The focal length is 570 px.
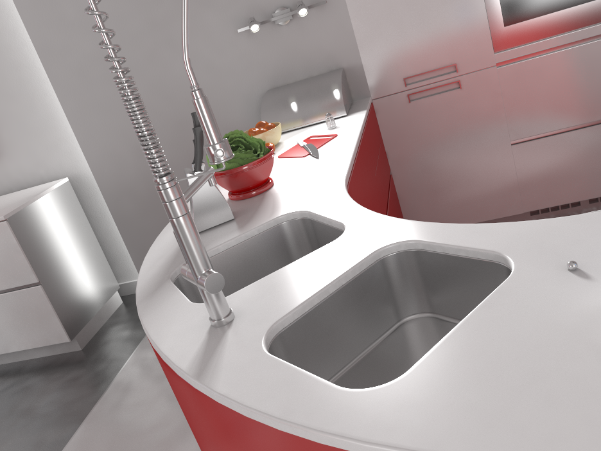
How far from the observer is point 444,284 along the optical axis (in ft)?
3.87

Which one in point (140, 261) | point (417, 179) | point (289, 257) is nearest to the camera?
point (289, 257)

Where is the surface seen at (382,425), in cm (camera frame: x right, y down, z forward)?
(10, 25, 73)

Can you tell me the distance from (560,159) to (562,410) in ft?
7.87

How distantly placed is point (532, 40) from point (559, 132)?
46 cm

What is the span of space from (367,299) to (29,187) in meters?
3.01

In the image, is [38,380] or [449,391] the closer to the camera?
[449,391]

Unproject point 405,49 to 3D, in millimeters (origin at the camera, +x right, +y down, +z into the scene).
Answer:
(500, -836, 2705)

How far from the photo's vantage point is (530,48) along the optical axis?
8.56 ft

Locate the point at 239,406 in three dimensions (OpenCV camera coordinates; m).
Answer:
(-0.09, 0.27, 0.86)

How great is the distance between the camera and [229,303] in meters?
1.19

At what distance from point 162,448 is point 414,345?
1.47 meters

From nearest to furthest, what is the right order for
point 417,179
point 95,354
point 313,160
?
point 313,160, point 417,179, point 95,354

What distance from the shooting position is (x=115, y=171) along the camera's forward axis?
128 inches

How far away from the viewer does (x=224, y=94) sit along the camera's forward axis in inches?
116

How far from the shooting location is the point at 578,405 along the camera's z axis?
0.66 m

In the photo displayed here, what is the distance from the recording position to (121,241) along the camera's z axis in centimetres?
369

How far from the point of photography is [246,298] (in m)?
1.18

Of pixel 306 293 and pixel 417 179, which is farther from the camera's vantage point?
pixel 417 179

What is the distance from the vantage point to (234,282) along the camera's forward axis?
1564 millimetres

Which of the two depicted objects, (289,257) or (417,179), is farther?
(417,179)

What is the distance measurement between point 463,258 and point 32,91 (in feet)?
10.1

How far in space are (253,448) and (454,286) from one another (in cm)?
52
